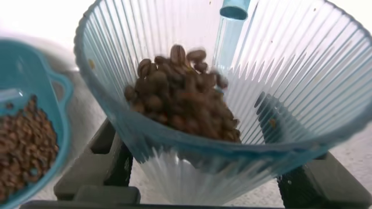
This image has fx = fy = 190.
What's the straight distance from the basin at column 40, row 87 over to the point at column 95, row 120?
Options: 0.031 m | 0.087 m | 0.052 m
0.087 m
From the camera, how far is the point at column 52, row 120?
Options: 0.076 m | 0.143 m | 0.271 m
0.271 m
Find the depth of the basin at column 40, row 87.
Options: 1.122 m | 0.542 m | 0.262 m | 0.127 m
0.262 m
